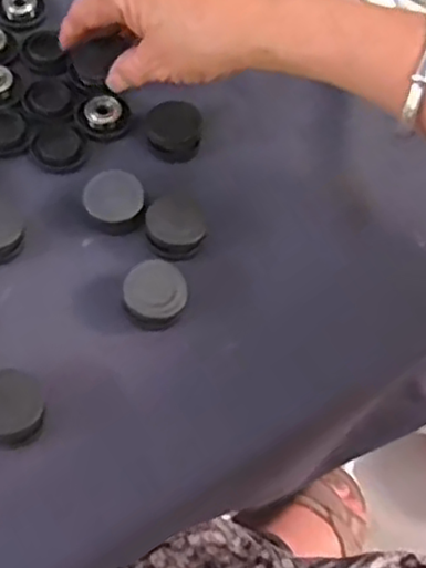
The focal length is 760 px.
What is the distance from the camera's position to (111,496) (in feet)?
1.228

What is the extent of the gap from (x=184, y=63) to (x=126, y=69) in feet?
0.168

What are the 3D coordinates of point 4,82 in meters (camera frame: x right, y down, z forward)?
(-0.125, -0.121, 0.446)

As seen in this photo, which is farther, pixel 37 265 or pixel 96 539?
pixel 37 265

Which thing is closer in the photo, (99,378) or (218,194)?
(99,378)

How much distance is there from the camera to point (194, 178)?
44.0cm

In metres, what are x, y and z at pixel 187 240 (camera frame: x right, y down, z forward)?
(-0.014, -0.023, 0.402)

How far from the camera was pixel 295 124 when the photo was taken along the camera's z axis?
465 mm

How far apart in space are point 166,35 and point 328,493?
22.64 inches

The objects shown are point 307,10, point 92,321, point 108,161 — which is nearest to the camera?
point 307,10

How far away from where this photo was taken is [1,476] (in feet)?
1.170

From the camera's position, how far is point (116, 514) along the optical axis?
1.222 ft

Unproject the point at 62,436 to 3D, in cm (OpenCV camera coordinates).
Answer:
(-7.5, 7.5, 37.3)

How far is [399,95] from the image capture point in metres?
0.359

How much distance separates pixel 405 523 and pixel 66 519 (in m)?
0.597

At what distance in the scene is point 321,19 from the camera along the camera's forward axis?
0.350m

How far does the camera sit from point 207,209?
42.9cm

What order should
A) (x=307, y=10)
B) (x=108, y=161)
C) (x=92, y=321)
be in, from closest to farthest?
(x=307, y=10) → (x=92, y=321) → (x=108, y=161)

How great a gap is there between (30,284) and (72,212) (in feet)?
0.159

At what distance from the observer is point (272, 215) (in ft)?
1.420

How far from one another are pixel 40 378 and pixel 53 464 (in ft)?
0.140

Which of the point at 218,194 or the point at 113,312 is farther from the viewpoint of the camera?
the point at 218,194

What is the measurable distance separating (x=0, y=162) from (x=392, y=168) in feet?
0.735
